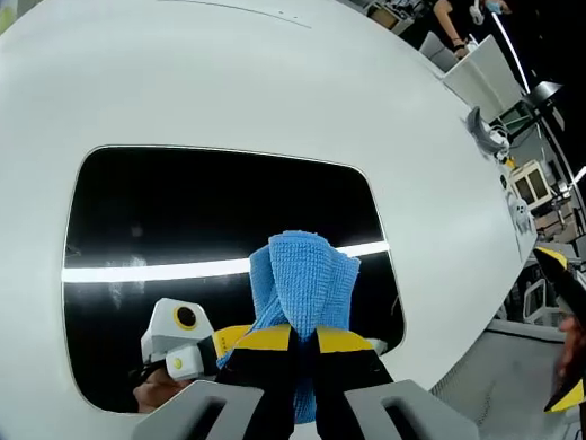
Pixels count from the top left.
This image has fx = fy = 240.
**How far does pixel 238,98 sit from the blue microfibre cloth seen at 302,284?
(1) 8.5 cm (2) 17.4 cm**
2

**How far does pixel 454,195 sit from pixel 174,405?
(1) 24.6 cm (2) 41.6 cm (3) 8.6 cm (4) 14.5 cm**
2

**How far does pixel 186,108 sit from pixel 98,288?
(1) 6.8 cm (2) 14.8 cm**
2

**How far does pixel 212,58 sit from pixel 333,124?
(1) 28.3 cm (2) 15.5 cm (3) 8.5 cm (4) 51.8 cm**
2

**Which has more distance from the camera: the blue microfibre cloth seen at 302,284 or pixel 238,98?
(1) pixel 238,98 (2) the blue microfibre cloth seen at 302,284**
1

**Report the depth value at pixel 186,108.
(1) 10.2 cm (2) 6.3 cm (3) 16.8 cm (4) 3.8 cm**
3

